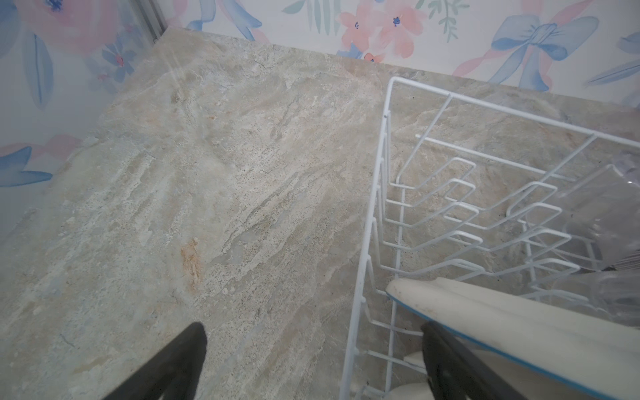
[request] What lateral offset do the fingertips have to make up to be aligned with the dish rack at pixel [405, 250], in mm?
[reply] From here, 112 millimeters to the right.
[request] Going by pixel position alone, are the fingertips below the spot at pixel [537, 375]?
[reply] No.
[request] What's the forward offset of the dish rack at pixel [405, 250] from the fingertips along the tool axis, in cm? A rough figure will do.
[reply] Roughly 15 centimeters.
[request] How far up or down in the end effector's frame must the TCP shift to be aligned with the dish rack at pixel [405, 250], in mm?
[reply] The gripper should go 78 millimeters down.
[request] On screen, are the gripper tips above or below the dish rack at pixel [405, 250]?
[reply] The gripper tips appear below the dish rack at pixel [405, 250] in the shot.
